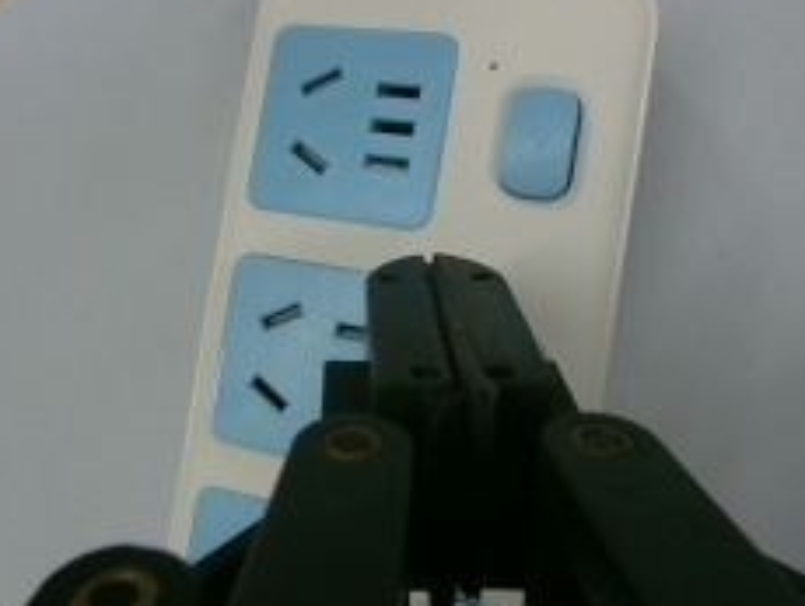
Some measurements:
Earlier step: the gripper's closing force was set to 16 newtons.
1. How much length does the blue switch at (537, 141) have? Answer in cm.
1.9 cm
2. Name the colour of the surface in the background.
The surface is grey.
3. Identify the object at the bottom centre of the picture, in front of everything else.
It is a black two-fingered gripper.
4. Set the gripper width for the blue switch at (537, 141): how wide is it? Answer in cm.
1.2 cm
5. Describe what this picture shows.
A black gripper is held over a white power strip with blue socket panels and a blue switch, resting on a plain grey surface.
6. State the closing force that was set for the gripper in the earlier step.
16 newtons
